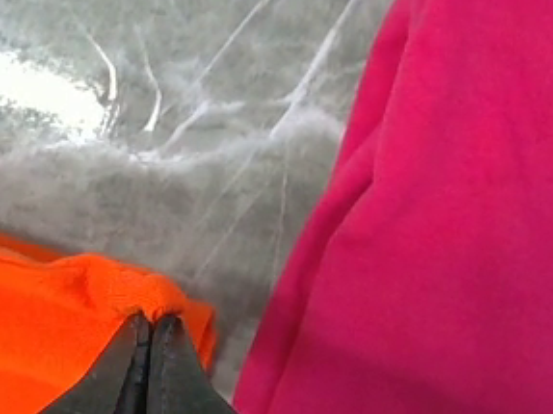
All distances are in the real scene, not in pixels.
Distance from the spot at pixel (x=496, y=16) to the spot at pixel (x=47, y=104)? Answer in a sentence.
The spot at pixel (x=47, y=104) and the spot at pixel (x=496, y=16) sit about 0.12 metres from each other.

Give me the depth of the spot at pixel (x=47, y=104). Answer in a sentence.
The spot at pixel (x=47, y=104) appears at a camera distance of 0.21 metres.

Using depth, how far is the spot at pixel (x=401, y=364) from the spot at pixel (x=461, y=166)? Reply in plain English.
Straight-line distance, the spot at pixel (x=401, y=364) to the spot at pixel (x=461, y=166): 0.05 metres.

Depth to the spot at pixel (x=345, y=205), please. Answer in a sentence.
Relative to the camera, the spot at pixel (x=345, y=205) sits at a depth of 0.19 metres.

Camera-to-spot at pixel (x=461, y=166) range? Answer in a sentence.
In camera coordinates, the spot at pixel (x=461, y=166) has a depth of 0.18 metres.

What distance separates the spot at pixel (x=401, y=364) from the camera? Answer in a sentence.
Measured from the camera, the spot at pixel (x=401, y=364) is 0.18 metres away.

